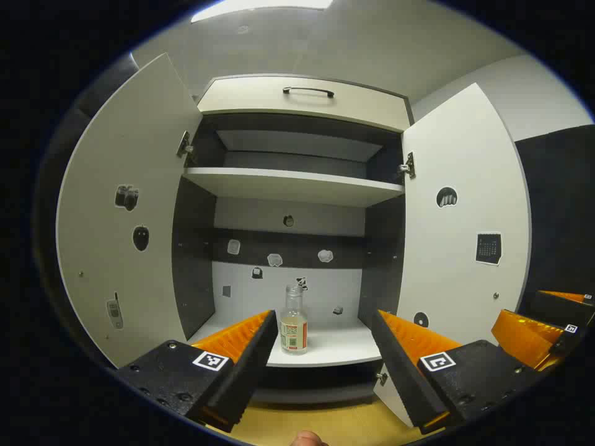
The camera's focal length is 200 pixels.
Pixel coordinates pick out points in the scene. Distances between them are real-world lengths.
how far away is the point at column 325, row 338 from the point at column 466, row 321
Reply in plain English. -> 39 centimetres
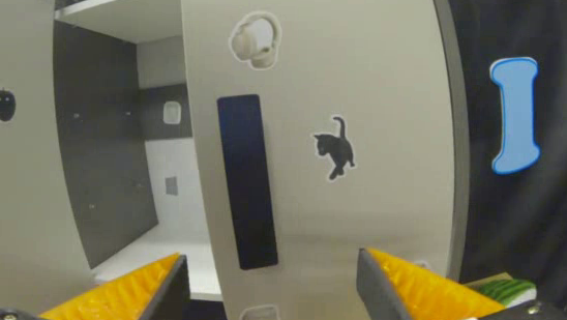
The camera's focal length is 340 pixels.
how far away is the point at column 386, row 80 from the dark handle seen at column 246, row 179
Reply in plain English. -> 19 centimetres
